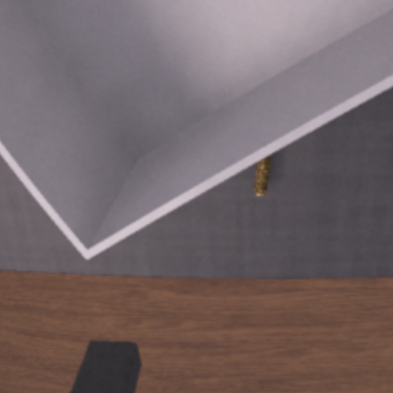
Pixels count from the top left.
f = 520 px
| depth reading for the spot at (388, 193) | 187 millimeters |
| closest between the spot at (99, 246) and the spot at (47, 329) | the spot at (99, 246) |
| the spot at (233, 259) range from camera | 208 millimeters |
| depth of the spot at (327, 375) | 1227 millimeters |
| distance camera to the spot at (321, 79) | 133 millimeters |
| est. distance the spot at (321, 79) to the spot at (233, 259) | 96 millimeters |
